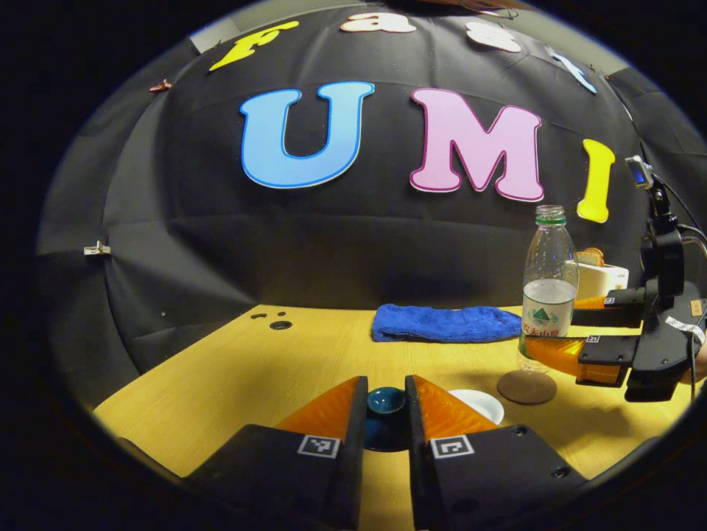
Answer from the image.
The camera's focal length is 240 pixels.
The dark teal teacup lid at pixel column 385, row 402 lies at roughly 4 inches from the camera.
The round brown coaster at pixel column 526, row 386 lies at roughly 9 inches from the camera.
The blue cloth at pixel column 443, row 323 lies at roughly 20 inches from the camera.
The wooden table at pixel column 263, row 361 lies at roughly 15 inches from the camera.
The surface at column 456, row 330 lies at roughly 18 inches from the camera.
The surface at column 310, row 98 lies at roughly 16 inches from the camera.
